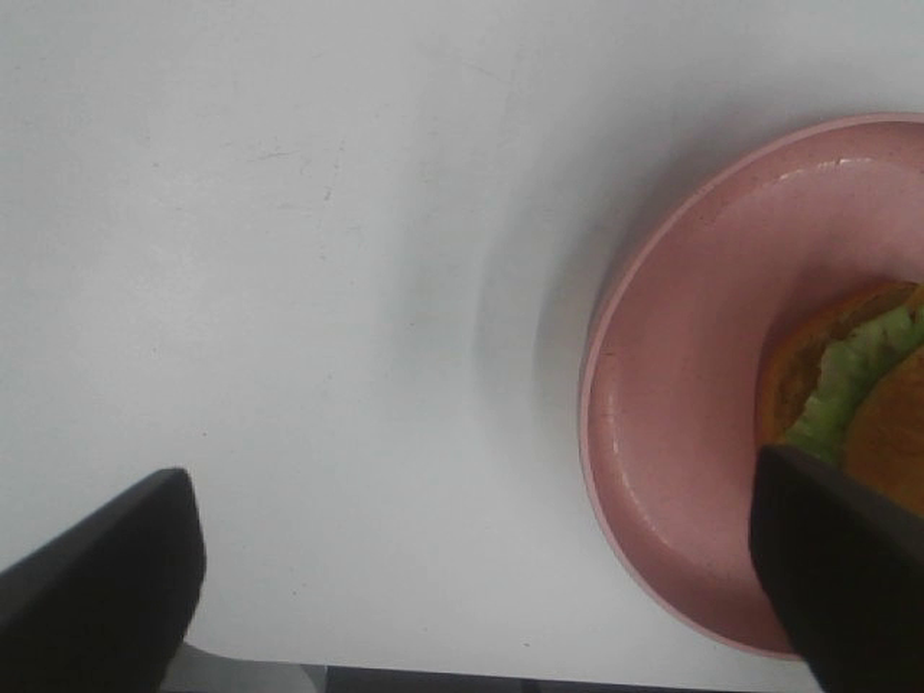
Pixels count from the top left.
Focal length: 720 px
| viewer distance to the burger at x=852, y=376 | 23.5 cm |
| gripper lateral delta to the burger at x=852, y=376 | 12.8 cm to the right |
